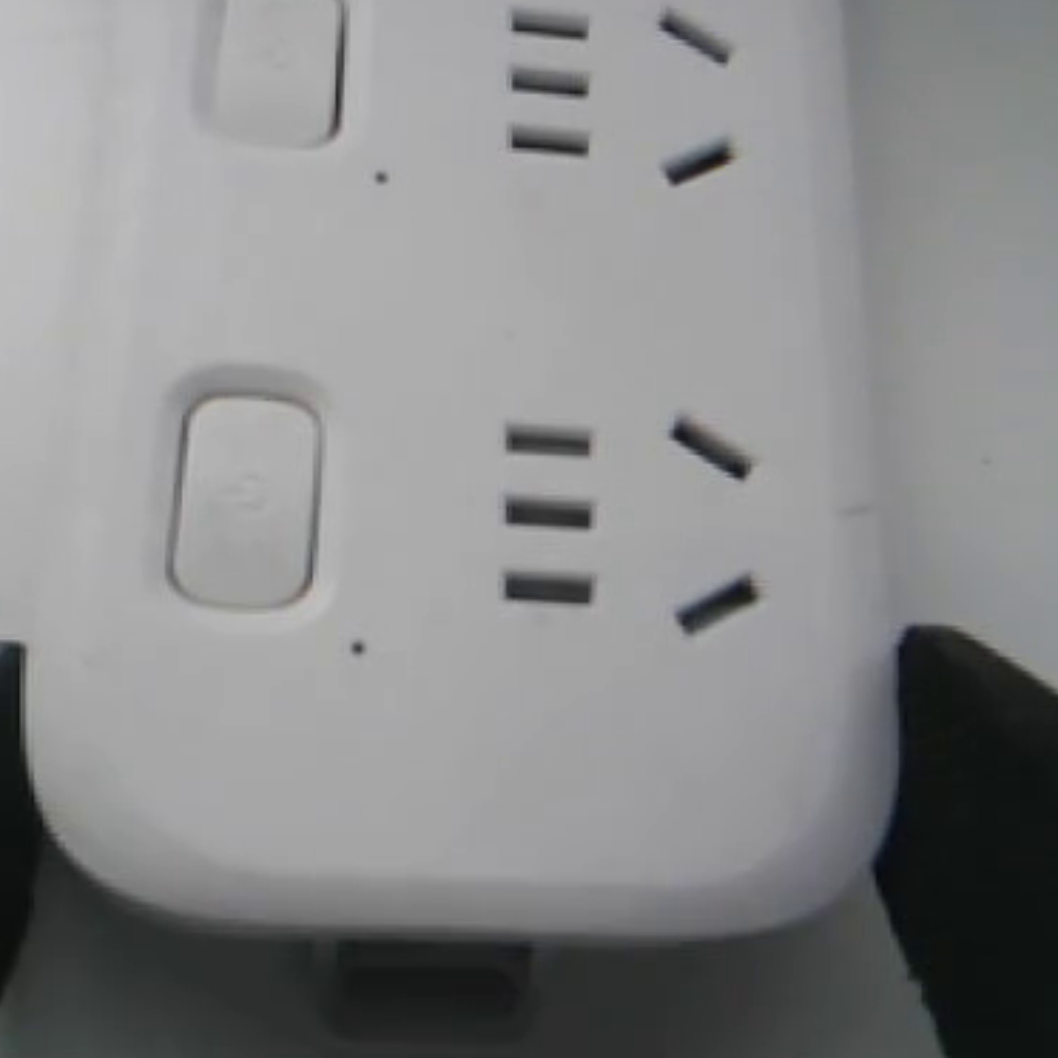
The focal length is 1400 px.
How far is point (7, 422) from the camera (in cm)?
14.2
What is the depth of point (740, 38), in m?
0.135
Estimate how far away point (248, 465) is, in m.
0.114
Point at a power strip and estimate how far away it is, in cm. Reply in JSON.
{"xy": [462, 618], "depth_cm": 11.2}
